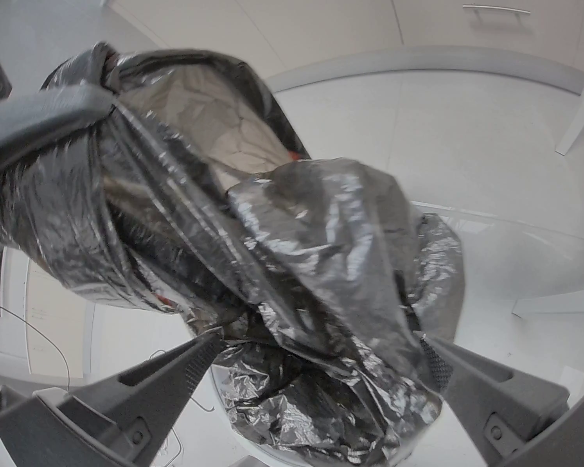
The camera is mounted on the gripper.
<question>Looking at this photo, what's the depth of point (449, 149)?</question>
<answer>approx. 339 millimeters</answer>
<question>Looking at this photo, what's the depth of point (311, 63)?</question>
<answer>approx. 533 millimeters</answer>
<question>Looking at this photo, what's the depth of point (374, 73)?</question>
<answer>approx. 515 millimeters</answer>
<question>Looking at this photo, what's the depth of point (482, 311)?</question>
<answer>approx. 238 millimeters</answer>
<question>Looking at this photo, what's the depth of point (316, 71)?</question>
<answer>approx. 592 millimeters</answer>
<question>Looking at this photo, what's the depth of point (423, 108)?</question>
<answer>approx. 395 millimeters</answer>
